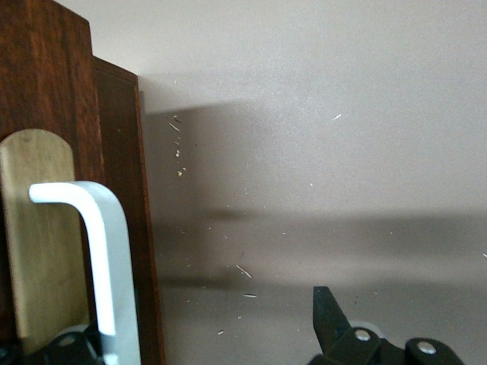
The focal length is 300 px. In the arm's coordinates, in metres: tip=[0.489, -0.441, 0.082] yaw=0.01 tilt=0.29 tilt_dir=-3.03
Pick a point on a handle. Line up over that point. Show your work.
Handle: at (98, 258)
Going straight down, the gripper lands at: (266, 243)
Gap right in the picture ≈ -0.025 m
Gap up in the picture ≈ 0.044 m (measured in the arm's xy plane; from this camera angle, the point appears below the landing spot)
Picture right, in the arm's axes = (cos(yaw), sin(yaw)) = (cos(0.01), sin(0.01)) = (1.000, 0.010)
Picture up, in the arm's axes = (-sin(yaw), cos(yaw)) = (-0.010, 1.000)
Move = gap right × picture right + gap up × picture up = -0.025 × (1.000, 0.010) + 0.044 × (-0.010, 1.000) = (-0.025, 0.044) m
Goal = tip + move = (0.489, -0.441) + (-0.025, 0.044) = (0.464, -0.397) m
Distance to move = √((-0.025)² + 0.044²) = 0.051 m
Lined up already (within 0.02 m)? 0.051 ≥ 0.02, so no
